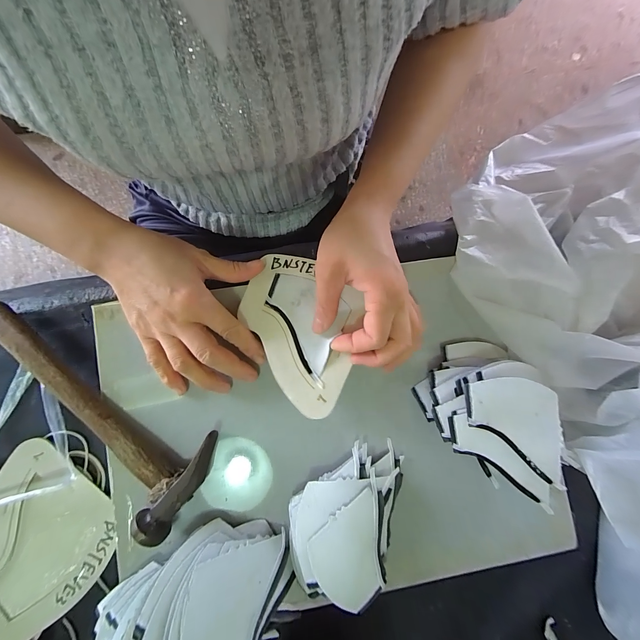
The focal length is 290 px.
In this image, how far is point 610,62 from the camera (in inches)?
43.20

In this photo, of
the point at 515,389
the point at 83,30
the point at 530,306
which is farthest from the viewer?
the point at 530,306

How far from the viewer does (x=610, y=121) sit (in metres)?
0.292

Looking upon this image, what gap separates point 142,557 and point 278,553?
11.8cm

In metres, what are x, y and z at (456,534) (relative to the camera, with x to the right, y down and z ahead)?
(0.124, 0.194, 0.265)

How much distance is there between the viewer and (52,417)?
0.864 ft

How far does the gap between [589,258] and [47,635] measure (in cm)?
56.5

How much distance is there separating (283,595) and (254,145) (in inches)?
13.02

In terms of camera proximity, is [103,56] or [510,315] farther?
[510,315]

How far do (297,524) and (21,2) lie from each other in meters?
0.337

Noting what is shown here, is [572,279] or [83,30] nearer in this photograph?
[83,30]

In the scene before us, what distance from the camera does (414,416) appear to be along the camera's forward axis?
0.270 m

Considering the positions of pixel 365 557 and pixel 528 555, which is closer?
pixel 365 557

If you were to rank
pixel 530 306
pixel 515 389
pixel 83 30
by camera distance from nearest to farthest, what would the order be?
1. pixel 83 30
2. pixel 515 389
3. pixel 530 306

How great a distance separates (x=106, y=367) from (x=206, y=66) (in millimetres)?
242

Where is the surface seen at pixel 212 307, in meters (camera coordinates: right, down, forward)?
(-0.086, -0.010, 0.235)

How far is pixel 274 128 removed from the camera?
174 millimetres

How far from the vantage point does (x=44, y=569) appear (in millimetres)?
243

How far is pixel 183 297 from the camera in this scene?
22.2cm

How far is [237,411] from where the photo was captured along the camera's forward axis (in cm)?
26.4

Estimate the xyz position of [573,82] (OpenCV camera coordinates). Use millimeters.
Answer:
(965, -906, 1111)

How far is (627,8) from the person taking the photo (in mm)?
1159

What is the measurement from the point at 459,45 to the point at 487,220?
140 mm
